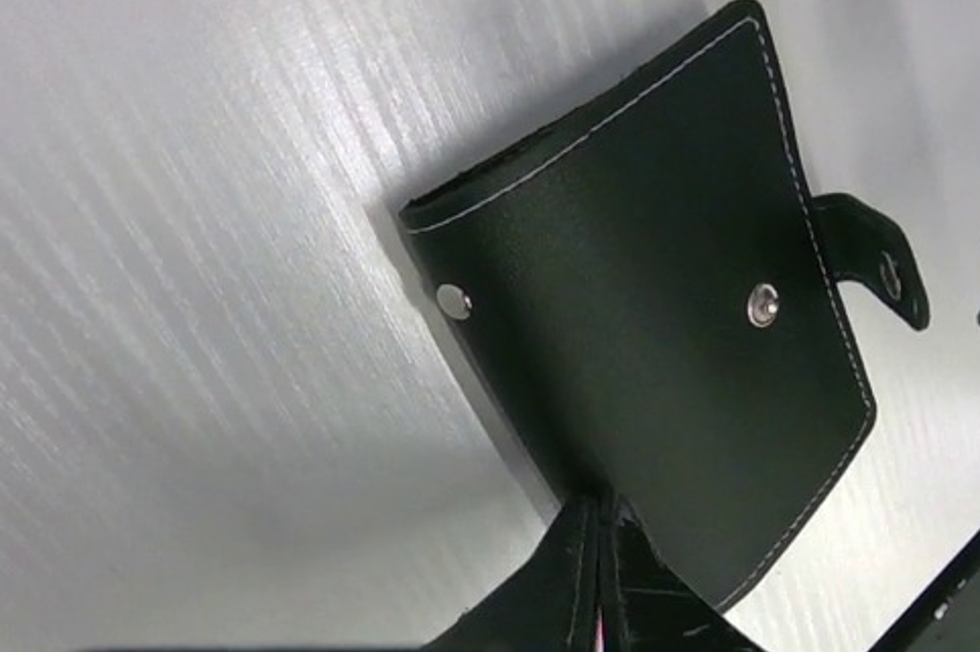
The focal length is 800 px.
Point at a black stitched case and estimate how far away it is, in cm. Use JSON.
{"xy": [610, 261], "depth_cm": 13.9}
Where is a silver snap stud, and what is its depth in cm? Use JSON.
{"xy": [763, 301], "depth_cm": 16.2}
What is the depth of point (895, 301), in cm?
15.9
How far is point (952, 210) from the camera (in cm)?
21.8
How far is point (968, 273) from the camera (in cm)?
22.9
